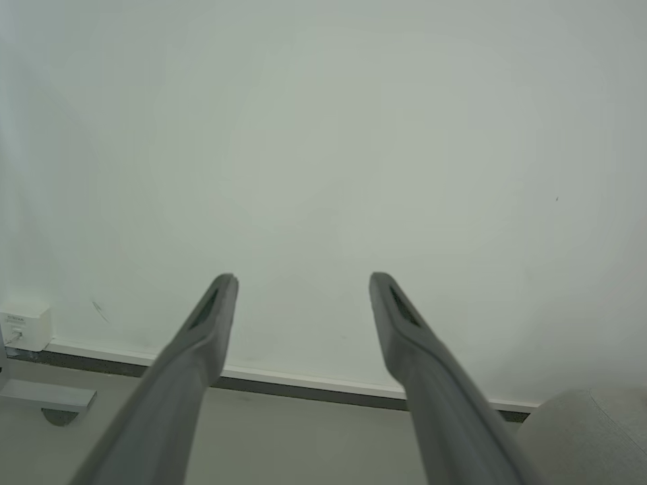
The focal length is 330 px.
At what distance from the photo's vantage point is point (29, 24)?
1.545 feet

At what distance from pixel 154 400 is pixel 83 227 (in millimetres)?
688

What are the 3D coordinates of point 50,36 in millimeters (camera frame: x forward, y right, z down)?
(482, -433, -331)

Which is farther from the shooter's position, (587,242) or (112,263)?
(587,242)

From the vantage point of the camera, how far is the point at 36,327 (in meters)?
0.609

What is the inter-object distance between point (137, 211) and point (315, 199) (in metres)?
0.340

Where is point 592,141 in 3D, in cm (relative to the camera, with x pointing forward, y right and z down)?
(64.9, 50.7, -19.0)

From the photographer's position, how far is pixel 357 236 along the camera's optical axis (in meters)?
0.669

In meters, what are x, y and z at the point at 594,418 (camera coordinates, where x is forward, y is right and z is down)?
(0.535, 0.441, 0.287)

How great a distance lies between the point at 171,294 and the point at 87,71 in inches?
16.83

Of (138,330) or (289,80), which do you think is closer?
(289,80)

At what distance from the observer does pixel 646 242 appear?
74.6 cm

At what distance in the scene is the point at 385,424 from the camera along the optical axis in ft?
2.632

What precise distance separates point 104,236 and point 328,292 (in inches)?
18.39

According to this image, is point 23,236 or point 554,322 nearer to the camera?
point 23,236

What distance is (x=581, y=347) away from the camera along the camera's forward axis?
85.0cm

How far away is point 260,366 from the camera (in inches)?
30.08

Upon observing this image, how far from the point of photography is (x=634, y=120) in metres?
0.643

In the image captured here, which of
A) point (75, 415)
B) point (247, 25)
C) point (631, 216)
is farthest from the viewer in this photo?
point (631, 216)

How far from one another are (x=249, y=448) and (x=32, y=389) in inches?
17.20

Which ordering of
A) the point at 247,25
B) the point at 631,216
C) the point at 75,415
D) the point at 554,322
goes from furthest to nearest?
the point at 554,322, the point at 631,216, the point at 75,415, the point at 247,25

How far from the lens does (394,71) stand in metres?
0.567

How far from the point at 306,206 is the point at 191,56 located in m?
0.314
